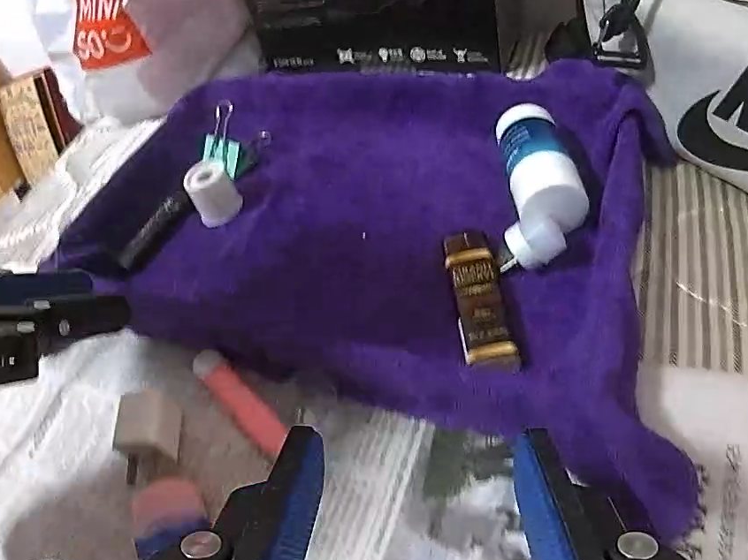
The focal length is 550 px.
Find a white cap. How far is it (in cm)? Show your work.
Position in the image: (532, 242)
Edges: (513, 256), (556, 224)
Apparent span = √((556 − 513)² + (256 − 224)²) = 54 px
Physical span ≈ 2.5 cm
Depth = focal length × physical span ÷ apparent span = 550 × 2.5 ÷ 54 = 25.5 cm
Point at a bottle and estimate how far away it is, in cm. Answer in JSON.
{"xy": [547, 190], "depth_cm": 25.0}
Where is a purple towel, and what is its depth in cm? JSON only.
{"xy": [326, 278], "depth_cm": 28.2}
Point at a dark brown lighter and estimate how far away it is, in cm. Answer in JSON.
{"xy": [488, 345], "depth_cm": 22.8}
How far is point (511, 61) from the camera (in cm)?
40.7
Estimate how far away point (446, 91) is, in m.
0.330
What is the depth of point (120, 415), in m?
0.225
